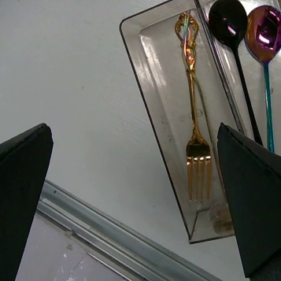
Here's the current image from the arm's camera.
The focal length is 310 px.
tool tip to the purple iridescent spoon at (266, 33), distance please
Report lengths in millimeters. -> 216
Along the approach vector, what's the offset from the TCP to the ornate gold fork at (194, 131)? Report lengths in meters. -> 0.108
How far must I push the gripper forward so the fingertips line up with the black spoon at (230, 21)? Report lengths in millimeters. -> 179
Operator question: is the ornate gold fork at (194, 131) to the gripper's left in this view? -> Nope
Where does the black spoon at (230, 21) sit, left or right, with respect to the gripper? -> right
